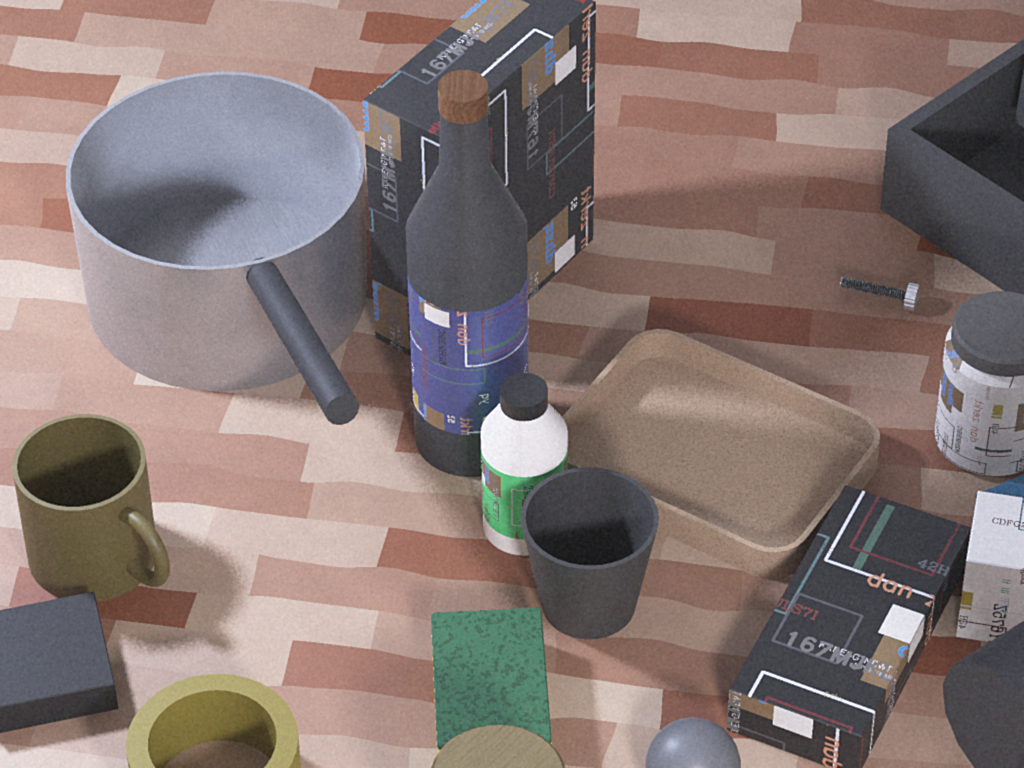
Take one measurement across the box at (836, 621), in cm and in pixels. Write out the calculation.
Physical span ≈ 9.1 cm
Opposite edges: (783, 594), (915, 662)
Span in the image = √((915 − 783)² + (662 − 594)²) = 148 px
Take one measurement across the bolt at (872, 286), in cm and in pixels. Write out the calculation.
Physical span ≈ 5.5 cm
Opposite edges: (841, 279), (917, 298)
Span in the image = √((917 − 841)² + (298 − 279)²) = 78 px
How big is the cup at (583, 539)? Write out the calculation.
Physical span ≈ 10.5 cm
Opposite edges: (558, 630), (603, 468)
Span in the image = √((603 − 558)² + (630 − 468)²) = 168 px
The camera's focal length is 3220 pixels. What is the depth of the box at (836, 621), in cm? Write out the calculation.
Depth = focal length × physical span / span in the image = 3220 × 9.1 / 148 = 198.0 cm
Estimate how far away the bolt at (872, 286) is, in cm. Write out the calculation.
Depth = focal length × physical span / span in the image = 3220 × 5.5 / 78 = 227.1 cm
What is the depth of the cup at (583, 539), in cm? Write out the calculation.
Depth = focal length × physical span / span in the image = 3220 × 10.5 / 168 = 201.2 cm
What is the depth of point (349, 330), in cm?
220.4
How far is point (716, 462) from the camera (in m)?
2.116
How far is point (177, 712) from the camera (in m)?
1.928
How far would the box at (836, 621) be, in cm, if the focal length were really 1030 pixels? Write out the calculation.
Depth = focal length × physical span / span in the image = 1030 × 9.1 / 148 = 63.3 cm
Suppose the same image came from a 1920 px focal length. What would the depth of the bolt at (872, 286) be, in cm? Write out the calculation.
Depth = focal length × physical span / span in the image = 1920 × 5.5 / 78 = 135.4 cm
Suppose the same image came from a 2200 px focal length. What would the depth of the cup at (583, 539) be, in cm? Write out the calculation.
Depth = focal length × physical span / span in the image = 2200 × 10.5 / 168 = 137.5 cm
